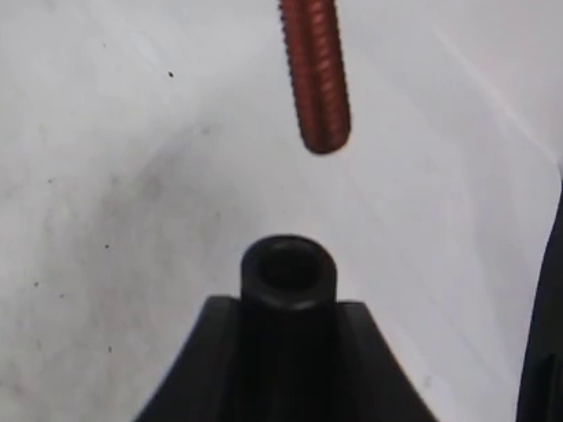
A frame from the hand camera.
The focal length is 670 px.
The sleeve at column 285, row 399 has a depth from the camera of 10.7 centimetres.
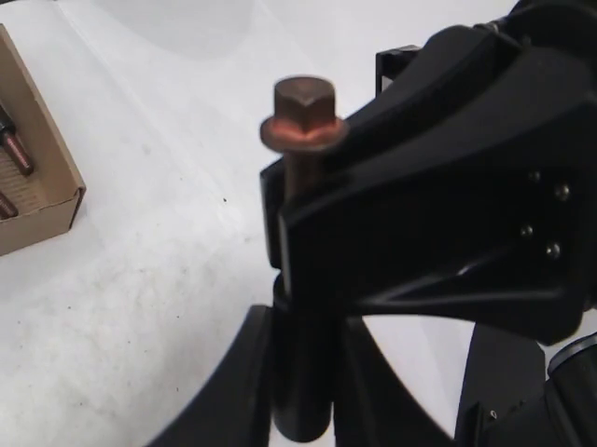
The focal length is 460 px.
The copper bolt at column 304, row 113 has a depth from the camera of 8.6 centimetres.
